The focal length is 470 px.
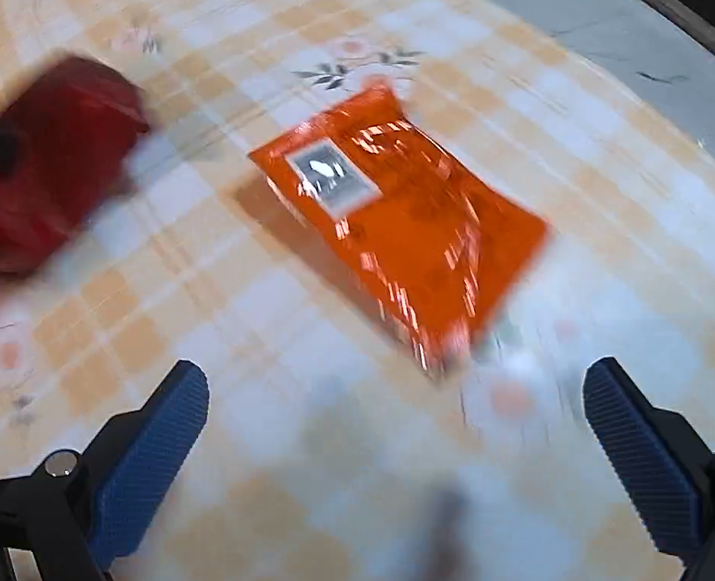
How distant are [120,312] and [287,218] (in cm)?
8.1

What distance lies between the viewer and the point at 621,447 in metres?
0.09

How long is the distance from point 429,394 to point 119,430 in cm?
10.9

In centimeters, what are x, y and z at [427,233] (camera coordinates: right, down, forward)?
(2.8, -2.2, 18.3)

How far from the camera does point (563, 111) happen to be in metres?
0.23

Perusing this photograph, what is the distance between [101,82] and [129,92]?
1.5cm

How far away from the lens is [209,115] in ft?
0.73

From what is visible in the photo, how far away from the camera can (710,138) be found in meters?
0.92

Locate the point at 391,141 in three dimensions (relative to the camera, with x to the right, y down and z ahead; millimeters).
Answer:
(15, -65, 198)

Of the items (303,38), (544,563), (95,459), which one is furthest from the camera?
(303,38)

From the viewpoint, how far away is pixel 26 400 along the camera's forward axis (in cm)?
15.5

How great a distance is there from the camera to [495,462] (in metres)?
0.15

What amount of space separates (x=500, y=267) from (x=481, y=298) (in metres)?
0.01

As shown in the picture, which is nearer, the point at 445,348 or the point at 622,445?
the point at 622,445

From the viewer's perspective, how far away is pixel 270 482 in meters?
0.15

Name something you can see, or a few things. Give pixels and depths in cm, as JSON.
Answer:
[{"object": "red wrapper", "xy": [53, 158], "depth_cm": 16.4}, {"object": "orange wrapper", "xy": [405, 204], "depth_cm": 18.8}]

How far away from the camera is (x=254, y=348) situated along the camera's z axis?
17.0 centimetres

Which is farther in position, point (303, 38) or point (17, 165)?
point (303, 38)
